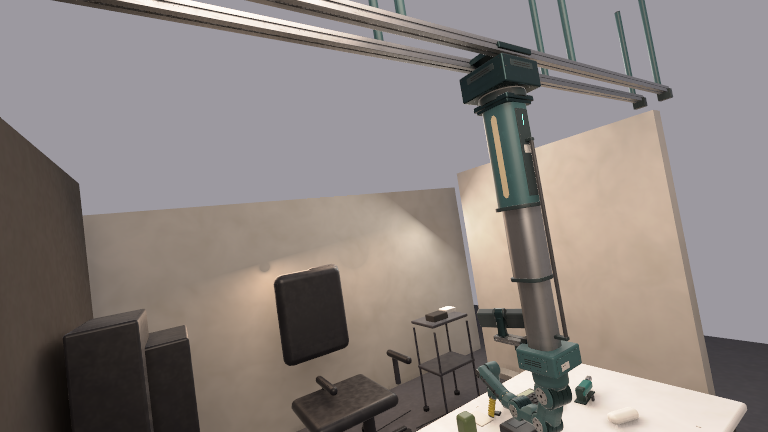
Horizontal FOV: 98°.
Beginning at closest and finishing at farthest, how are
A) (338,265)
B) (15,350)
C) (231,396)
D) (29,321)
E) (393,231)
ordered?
1. (15,350)
2. (29,321)
3. (231,396)
4. (338,265)
5. (393,231)

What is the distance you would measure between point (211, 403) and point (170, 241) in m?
1.476

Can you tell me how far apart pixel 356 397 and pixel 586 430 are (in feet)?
4.686

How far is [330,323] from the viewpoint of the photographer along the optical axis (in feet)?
9.427

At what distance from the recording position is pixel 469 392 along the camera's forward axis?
357.1 cm

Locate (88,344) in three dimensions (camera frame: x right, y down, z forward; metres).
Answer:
(-1.265, 0.550, 1.444)

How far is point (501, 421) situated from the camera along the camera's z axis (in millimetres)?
1758

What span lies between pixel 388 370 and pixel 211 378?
1875mm

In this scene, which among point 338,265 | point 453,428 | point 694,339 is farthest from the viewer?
point 338,265

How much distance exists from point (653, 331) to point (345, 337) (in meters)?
2.450

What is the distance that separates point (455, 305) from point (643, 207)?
101.77 inches

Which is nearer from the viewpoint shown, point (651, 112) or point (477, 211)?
point (651, 112)

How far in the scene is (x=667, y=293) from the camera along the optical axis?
8.256ft

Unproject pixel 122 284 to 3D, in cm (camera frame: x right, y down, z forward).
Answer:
(-214.0, 56.1, 276.1)

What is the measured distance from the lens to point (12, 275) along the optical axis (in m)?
1.220

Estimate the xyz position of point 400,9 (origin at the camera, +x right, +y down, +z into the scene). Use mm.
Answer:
(52, -645, 1054)

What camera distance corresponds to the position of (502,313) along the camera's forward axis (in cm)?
149.3

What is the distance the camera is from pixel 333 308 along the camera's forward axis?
2.904 metres

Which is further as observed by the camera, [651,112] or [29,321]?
[651,112]

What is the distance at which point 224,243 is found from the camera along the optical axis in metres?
3.194

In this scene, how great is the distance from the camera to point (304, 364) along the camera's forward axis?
344.3cm

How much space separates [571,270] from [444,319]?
4.123ft

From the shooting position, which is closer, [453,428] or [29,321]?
[29,321]
